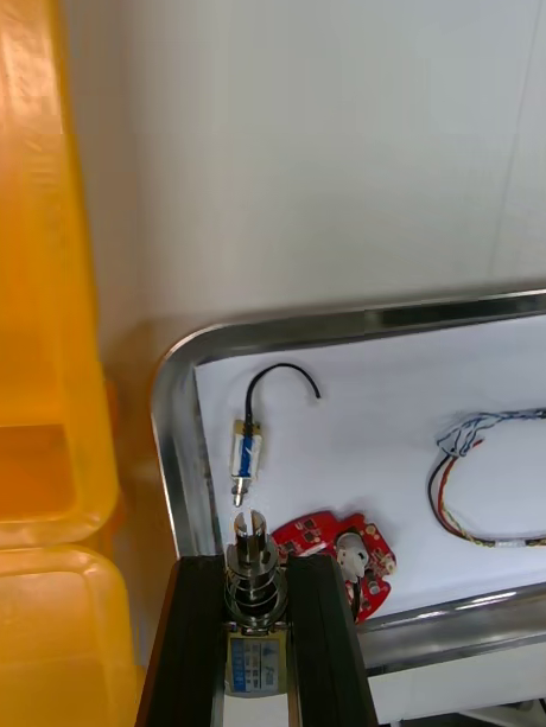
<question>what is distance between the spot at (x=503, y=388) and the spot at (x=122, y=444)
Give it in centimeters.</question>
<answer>22.0 cm</answer>
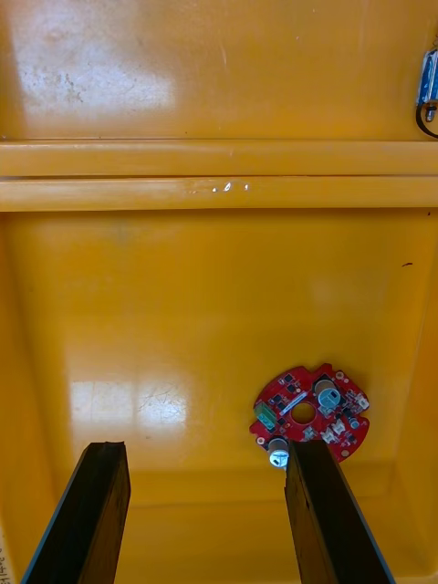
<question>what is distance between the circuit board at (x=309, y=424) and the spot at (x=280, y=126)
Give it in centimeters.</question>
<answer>22.2 cm</answer>
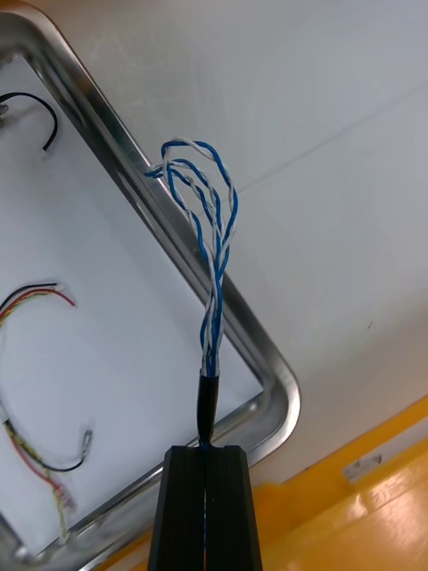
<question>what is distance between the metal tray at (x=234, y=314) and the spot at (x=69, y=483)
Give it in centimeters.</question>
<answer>17.8 cm</answer>
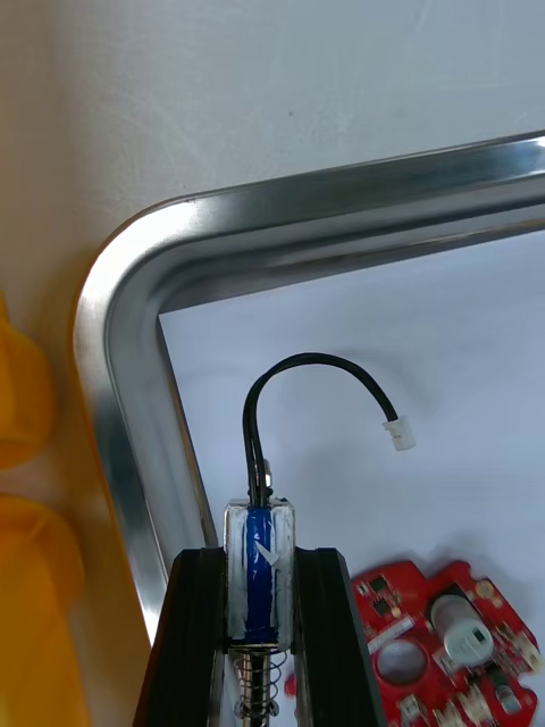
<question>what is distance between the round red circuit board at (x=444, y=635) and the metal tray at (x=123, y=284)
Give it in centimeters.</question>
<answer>15.5 cm</answer>
